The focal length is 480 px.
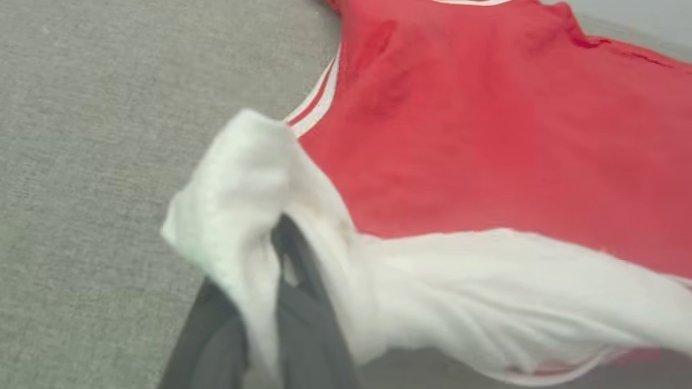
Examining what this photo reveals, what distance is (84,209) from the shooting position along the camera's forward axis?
0.558ft

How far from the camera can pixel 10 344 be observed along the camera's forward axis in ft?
0.45

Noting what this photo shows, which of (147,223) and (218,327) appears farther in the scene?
(147,223)

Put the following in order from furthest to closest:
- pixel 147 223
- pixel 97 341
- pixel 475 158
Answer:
1. pixel 475 158
2. pixel 147 223
3. pixel 97 341

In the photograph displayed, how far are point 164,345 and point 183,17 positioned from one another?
0.20m

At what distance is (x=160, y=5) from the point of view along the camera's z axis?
272 mm

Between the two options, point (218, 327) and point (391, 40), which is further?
point (391, 40)

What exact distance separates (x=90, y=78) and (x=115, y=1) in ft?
0.25

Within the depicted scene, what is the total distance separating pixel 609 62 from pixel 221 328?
0.38 meters

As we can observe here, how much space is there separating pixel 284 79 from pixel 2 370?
0.18 metres

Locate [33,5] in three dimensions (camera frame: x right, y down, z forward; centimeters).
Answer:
(-17.5, -10.7, 24.4)

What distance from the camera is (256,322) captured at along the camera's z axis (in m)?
0.07

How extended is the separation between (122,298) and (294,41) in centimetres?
18.3

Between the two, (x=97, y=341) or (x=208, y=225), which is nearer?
(x=208, y=225)

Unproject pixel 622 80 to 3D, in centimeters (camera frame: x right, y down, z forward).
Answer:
(19.0, -8.0, 35.2)

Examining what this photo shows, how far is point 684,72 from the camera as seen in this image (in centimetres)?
38.8

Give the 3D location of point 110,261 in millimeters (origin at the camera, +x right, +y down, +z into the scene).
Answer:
(-84, 24, 161)

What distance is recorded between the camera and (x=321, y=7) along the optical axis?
31.8 centimetres

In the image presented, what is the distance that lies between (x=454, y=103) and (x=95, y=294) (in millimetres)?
203

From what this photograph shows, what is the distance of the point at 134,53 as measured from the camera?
235mm

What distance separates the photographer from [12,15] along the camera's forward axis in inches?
9.19

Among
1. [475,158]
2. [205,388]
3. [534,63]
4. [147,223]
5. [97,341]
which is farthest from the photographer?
[534,63]

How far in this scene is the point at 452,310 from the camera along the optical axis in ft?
0.38
